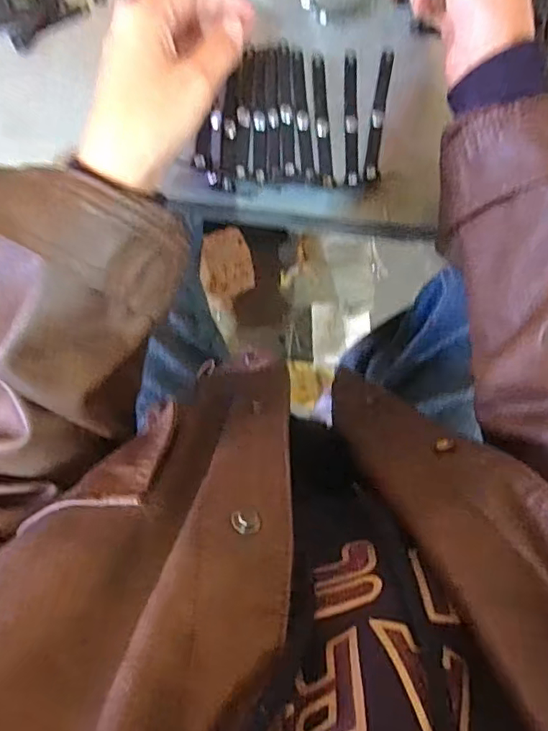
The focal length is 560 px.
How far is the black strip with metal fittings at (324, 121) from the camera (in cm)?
36.5
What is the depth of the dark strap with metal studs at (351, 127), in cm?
36.7
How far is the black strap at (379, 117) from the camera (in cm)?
37.0
